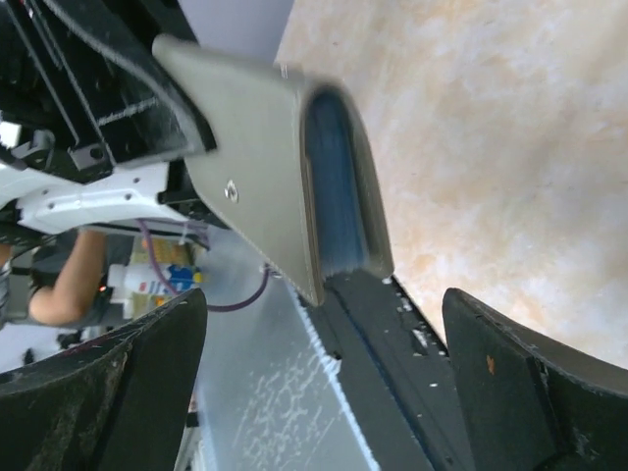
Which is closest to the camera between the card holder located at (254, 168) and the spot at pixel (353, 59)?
The card holder located at (254, 168)
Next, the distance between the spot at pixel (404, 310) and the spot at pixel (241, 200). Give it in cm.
~21.8 cm
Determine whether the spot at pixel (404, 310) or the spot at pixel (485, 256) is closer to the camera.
The spot at pixel (485, 256)
